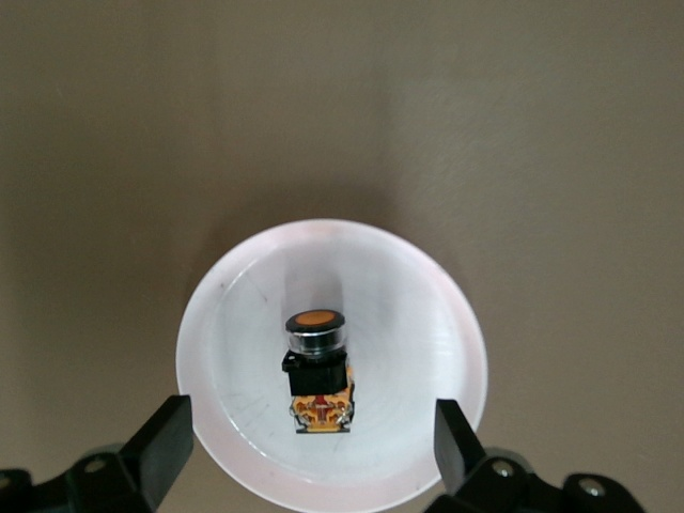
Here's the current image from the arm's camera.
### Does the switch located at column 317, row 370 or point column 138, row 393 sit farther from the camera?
Point column 138, row 393.

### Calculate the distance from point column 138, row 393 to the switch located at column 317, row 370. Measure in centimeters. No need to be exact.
Approx. 14 cm.

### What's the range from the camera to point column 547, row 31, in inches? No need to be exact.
Approx. 9 in.

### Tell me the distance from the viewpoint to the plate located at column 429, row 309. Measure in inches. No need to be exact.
Approx. 10 in.

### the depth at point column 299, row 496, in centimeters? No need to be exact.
Approx. 27 cm.

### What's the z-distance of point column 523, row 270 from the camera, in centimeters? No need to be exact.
Approx. 24 cm.

